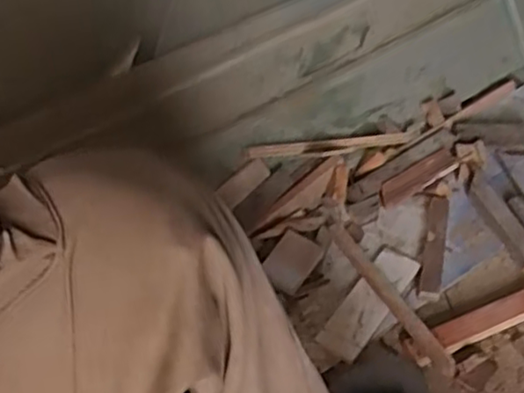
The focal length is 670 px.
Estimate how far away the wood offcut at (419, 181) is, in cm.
99.6
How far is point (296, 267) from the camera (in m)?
0.89
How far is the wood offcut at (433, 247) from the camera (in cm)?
92.2
